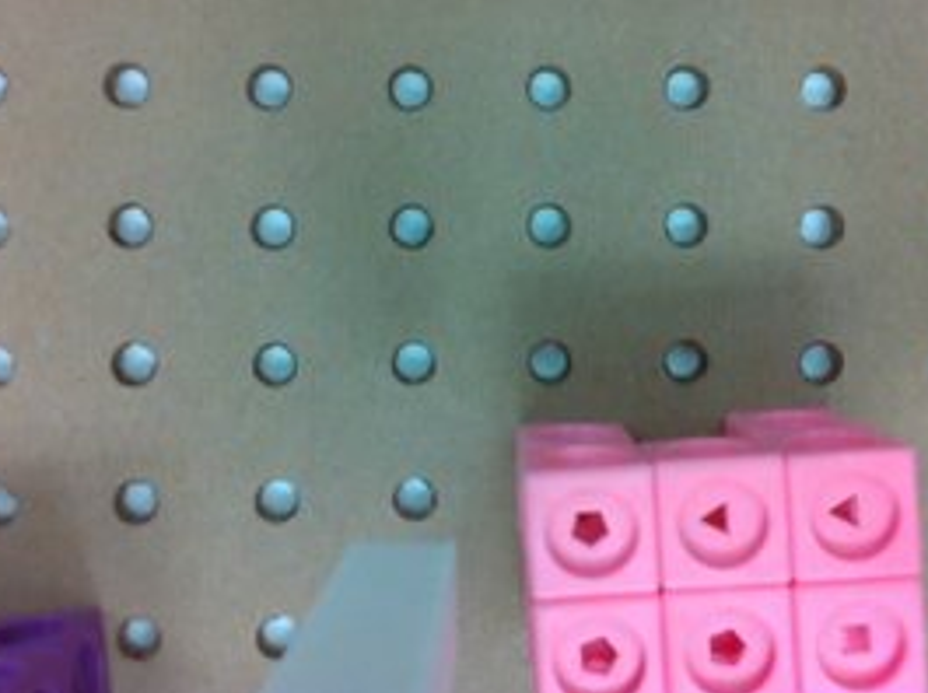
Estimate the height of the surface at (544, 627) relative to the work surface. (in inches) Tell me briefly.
Its height is 1.6 inches.
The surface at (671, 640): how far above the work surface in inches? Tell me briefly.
It's 1.6 inches up.
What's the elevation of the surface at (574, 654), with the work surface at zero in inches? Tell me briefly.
Its height is 1.6 inches.
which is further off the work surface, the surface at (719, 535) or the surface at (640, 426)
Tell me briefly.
The surface at (719, 535) is higher.
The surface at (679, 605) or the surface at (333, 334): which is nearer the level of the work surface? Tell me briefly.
The surface at (333, 334) is lower.
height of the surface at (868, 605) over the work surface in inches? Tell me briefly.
It's 1.5 inches up.
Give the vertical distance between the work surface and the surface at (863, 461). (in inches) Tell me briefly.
Its height is 1.6 inches.
